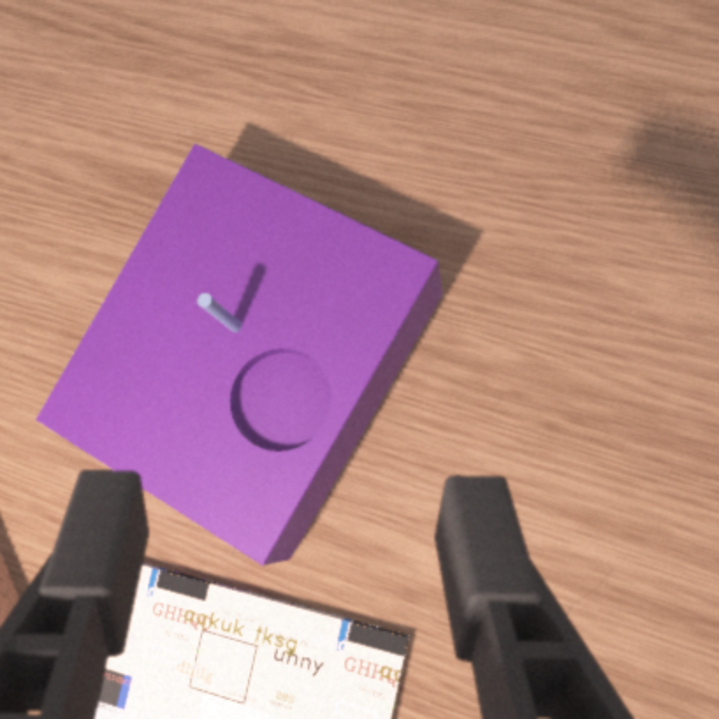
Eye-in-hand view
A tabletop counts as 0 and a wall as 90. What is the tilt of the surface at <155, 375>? 0 deg.
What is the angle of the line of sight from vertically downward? 14 deg.
